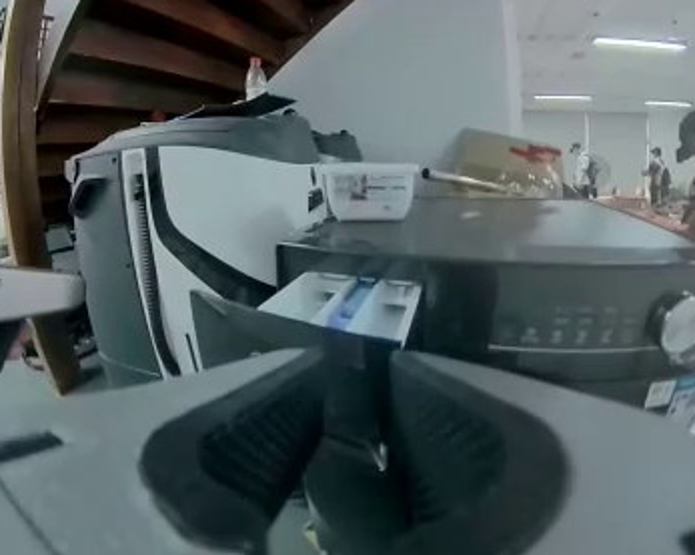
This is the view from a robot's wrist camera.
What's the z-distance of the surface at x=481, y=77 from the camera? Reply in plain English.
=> Around 1.32m.
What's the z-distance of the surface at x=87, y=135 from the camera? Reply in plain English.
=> Around 1.10m.
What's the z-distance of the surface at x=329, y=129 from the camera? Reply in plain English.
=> Around 1.62m.
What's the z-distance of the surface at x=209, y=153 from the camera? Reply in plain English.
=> Around 0.53m.
